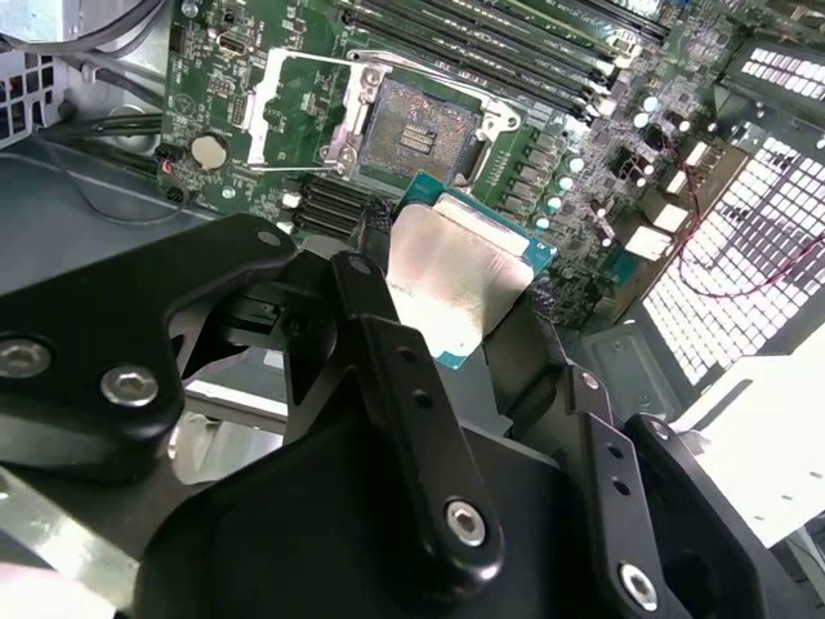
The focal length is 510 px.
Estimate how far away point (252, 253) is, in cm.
9.8
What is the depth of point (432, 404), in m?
0.078
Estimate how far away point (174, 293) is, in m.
0.080
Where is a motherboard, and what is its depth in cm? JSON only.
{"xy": [545, 108], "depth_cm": 28.7}
